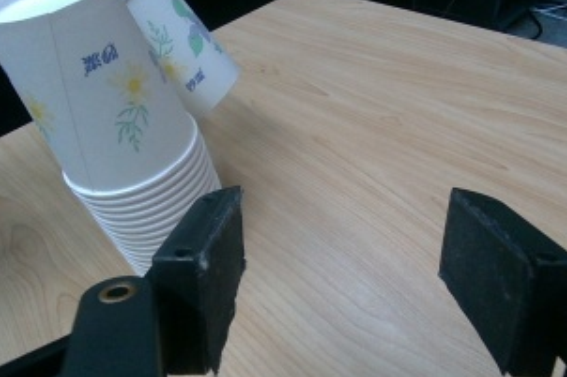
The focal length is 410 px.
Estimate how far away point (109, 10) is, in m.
0.158
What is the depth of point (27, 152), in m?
0.395
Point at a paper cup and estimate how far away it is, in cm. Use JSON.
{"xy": [74, 51], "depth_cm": 15.3}
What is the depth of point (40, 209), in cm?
33.3
